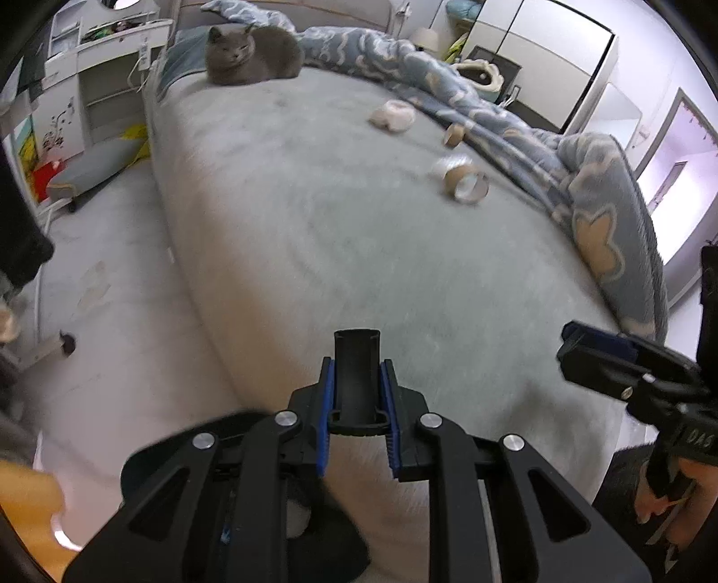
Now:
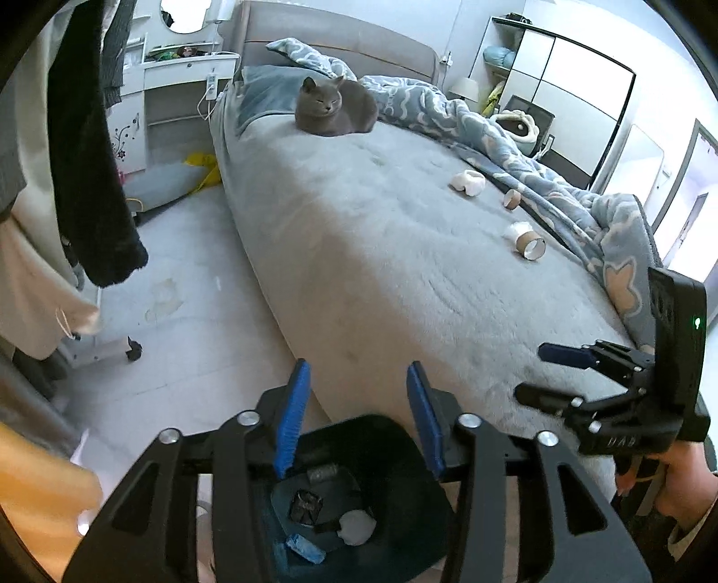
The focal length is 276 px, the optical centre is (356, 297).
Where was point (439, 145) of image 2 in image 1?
[378, 87]
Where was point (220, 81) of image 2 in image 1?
[153, 49]
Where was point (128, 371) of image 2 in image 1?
[66, 367]
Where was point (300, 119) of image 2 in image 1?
[212, 73]
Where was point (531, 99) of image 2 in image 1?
[496, 50]
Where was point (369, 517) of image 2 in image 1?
[301, 506]
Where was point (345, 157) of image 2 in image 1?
[243, 104]
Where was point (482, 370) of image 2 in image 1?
hidden
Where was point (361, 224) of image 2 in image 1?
[224, 174]
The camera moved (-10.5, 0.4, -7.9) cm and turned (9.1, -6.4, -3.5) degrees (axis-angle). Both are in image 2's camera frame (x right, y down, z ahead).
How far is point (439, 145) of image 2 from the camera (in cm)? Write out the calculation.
In image 1: (378, 87)
Lens distortion: too large to triangulate
Depth by eye ~ 84.2 cm
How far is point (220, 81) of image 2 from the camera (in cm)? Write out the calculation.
In image 1: (153, 49)
Lens distortion: too large to triangulate
Depth by eye ~ 92.5 cm
